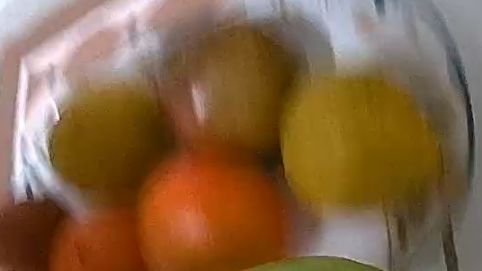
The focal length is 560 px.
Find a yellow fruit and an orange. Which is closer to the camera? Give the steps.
Yellow fruit: pixel (359, 146), depth ≈ 18.3 cm
Orange: pixel (214, 214), depth ≈ 20.4 cm
Comparison: 18.3 < 20.4
Closer to the camera: yellow fruit
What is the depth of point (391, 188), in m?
0.190
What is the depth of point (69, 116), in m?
0.244
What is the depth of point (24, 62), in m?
0.398
